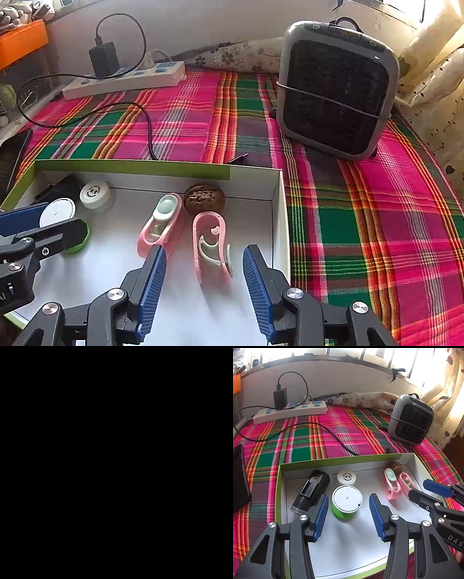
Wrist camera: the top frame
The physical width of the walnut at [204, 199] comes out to 0.021 m.
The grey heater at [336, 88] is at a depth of 0.160 m.
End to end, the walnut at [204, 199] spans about 0.030 m.
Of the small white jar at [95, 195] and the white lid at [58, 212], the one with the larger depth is the small white jar.
